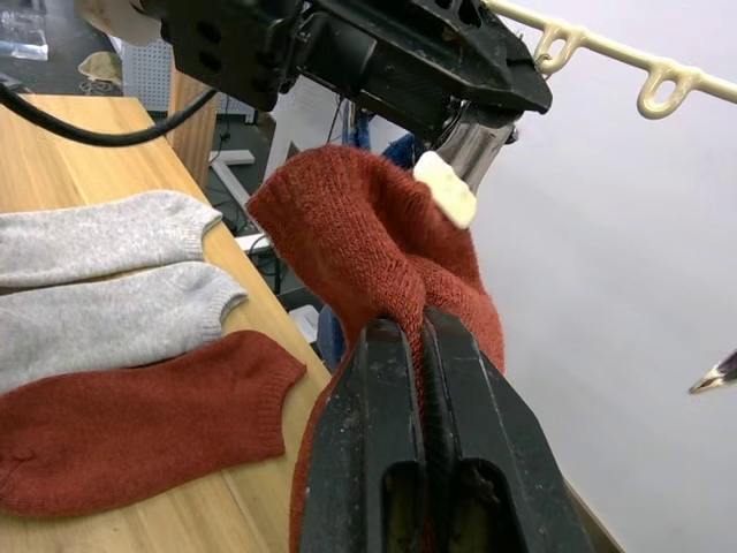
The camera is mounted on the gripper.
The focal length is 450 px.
Judging by eye, the red sock at x=369, y=248 is 0.096 m from the camera.
The distance from the camera to pixel x=336, y=82 is 0.148 m.
The range from the camera to pixel x=153, y=239 is 0.378 m.
In the real scene, the red sock at x=369, y=248 and pixel x=114, y=440 are separated by 0.238 m, point to point.
Pixel x=255, y=296 sits 0.377 m from the camera.
